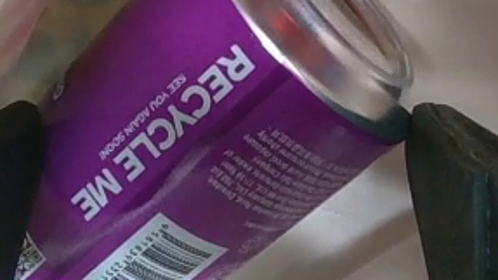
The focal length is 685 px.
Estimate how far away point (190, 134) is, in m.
0.127
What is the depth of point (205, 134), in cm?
12.6
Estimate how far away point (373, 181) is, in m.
0.185
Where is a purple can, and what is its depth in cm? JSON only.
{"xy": [214, 190], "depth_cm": 13.0}
